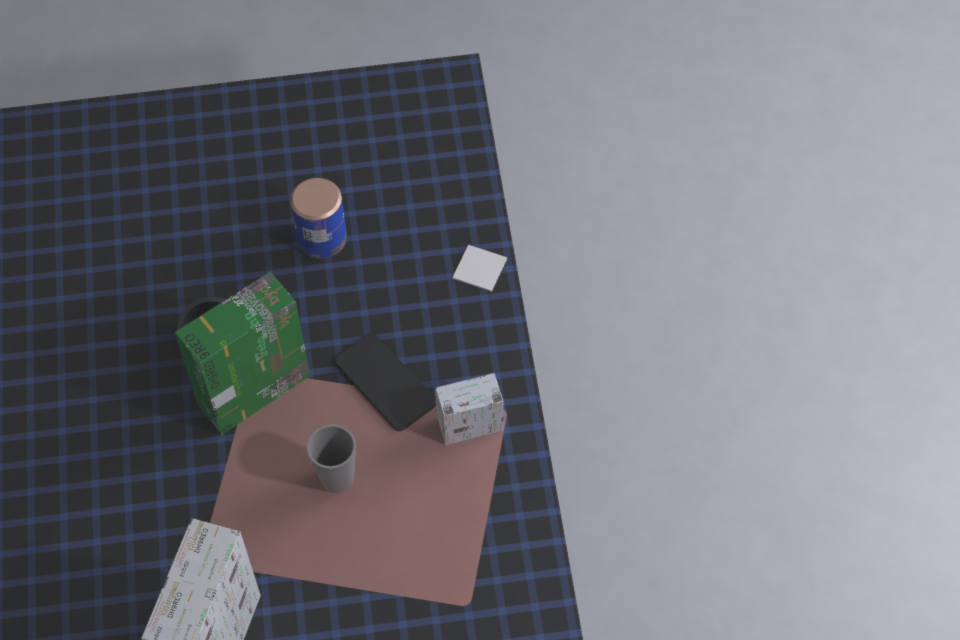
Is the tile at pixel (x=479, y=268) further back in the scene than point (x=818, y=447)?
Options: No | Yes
No

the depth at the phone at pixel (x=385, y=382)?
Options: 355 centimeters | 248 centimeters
248 centimeters

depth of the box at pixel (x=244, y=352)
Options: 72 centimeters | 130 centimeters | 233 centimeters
233 centimeters

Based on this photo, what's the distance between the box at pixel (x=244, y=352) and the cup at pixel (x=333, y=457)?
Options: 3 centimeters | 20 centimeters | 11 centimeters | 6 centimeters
20 centimeters

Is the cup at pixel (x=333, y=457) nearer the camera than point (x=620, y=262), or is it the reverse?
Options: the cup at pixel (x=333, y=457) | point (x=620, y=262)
the cup at pixel (x=333, y=457)

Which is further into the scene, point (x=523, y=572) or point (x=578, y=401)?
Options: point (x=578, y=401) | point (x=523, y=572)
point (x=578, y=401)

